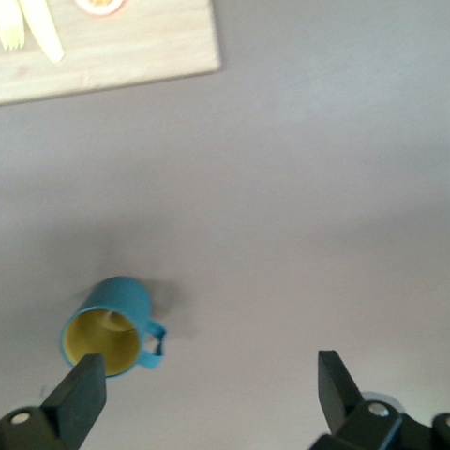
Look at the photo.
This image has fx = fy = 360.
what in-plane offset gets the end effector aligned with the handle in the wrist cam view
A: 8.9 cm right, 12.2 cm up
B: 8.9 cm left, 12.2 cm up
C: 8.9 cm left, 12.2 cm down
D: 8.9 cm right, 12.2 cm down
C
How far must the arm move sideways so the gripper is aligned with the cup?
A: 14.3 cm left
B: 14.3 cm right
A
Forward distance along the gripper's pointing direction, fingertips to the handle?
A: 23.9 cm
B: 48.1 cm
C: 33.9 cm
A
